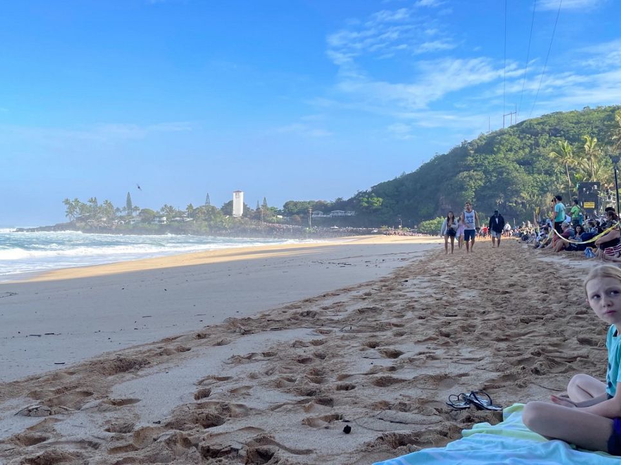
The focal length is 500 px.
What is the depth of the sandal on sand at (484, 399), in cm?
257.8
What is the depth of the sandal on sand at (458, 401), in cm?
261.3
